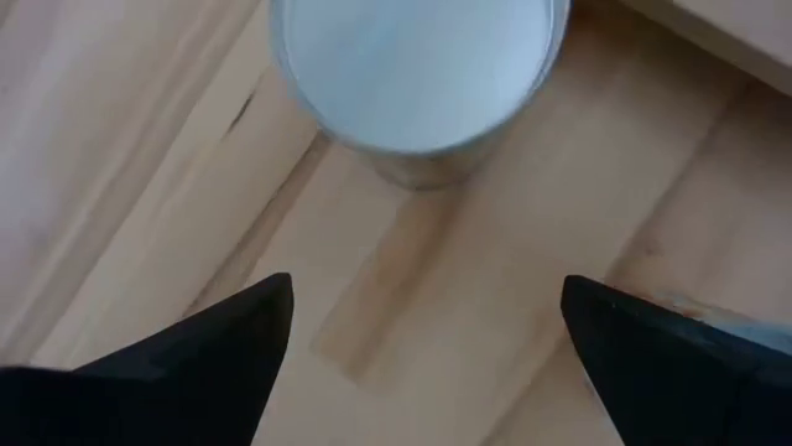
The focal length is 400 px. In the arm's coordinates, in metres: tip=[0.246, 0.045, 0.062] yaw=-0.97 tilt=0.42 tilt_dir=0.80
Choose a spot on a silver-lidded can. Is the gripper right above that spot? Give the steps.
Silver-lidded can: pixel (416, 73)
Going straight down, the gripper lands at: (436, 279)
Gap right in the picture ≈ -0.005 m
Gap up in the picture ≈ 0.052 m
Picture right, in the arm's axes = (cos(yaw), sin(yaw)) = (cos(-0.97), sin(-0.97)) = (0.565, -0.825)
Picture up, in the arm's axes = (-sin(yaw), cos(yaw)) = (0.825, 0.565)
Move = gap right × picture right + gap up × picture up = -0.005 × (0.565, -0.825) + 0.052 × (0.825, 0.565) = (0.040, 0.034) m
New position = tip + move = (0.246, 0.045) + (0.040, 0.034) = (0.286, 0.079) m
Length of the move = √(0.040² + 0.034²) = 0.052 m
Lined up (within 0.02 m)? 0.052 ≥ 0.02, so no
